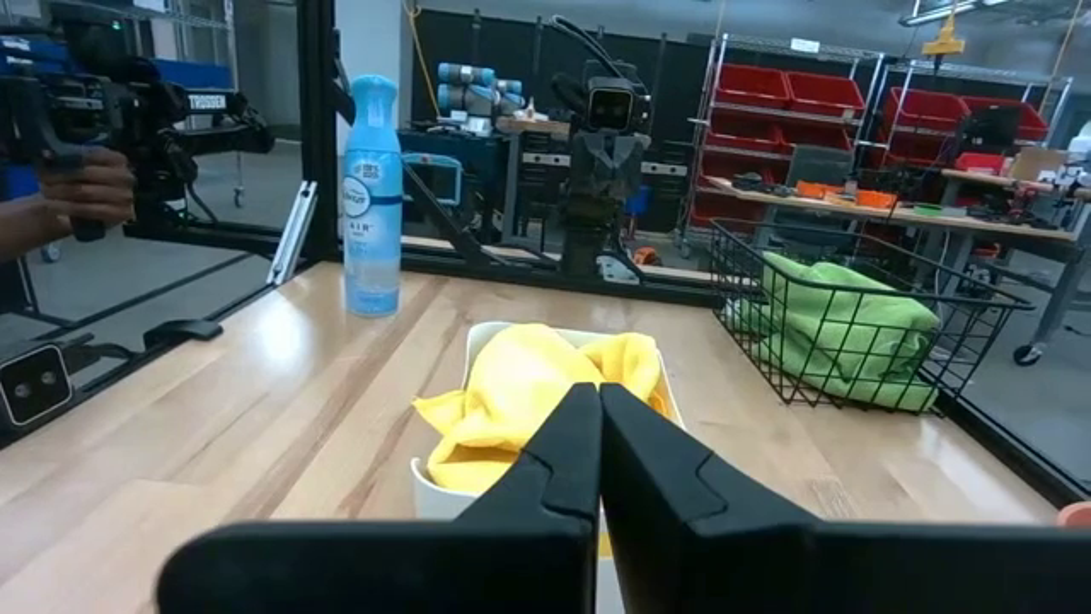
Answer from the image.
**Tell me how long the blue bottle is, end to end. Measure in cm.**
23.7cm.

